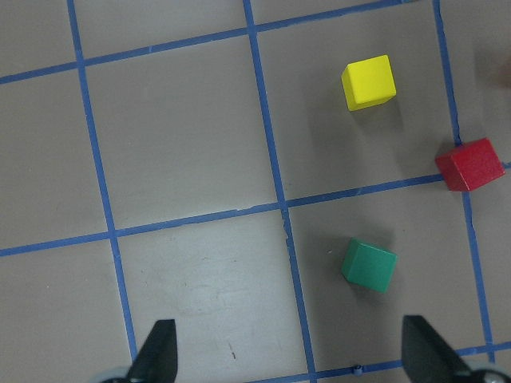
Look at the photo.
I want to know the distance between the gripper fingertips and the red block at pixel <471, 165>. Give it in cm. Digits only. Answer: 37.5
